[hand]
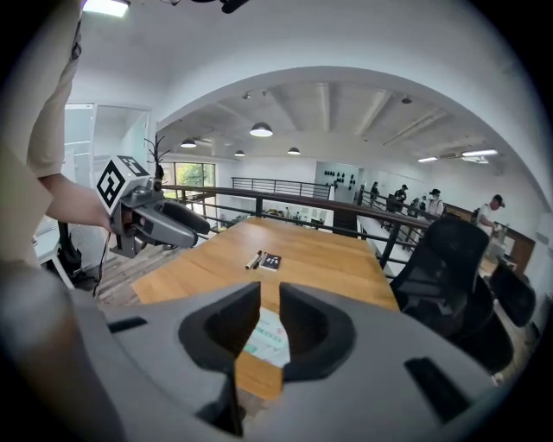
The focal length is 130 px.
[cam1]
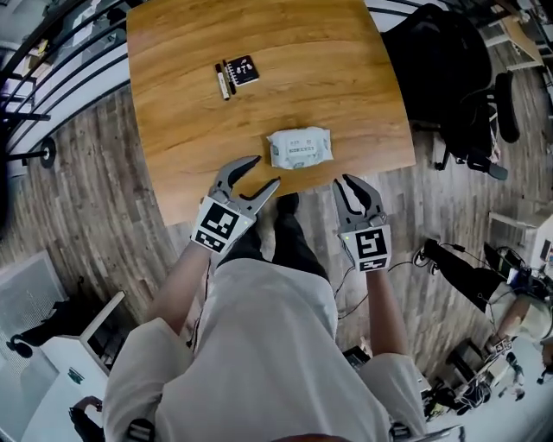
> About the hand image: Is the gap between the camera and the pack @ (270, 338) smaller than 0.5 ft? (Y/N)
N
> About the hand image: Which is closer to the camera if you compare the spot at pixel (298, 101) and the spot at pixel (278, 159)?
the spot at pixel (298, 101)
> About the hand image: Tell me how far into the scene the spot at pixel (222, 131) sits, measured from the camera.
14.3 ft
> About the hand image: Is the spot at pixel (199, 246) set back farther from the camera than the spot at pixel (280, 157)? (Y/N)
N
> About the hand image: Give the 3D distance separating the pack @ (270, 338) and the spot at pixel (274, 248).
1.6 ft
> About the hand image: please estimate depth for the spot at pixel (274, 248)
2.3 ft
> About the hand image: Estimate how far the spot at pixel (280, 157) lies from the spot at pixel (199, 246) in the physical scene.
19.3 ft
